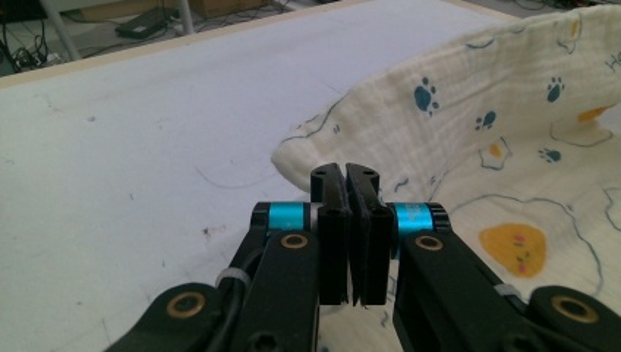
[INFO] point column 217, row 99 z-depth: 27.6 cm
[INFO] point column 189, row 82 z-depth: 29.3 cm
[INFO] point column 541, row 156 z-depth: 22.7 cm
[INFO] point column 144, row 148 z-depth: 22.6 cm
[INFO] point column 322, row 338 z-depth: 14.0 cm
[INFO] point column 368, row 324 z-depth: 14.5 cm
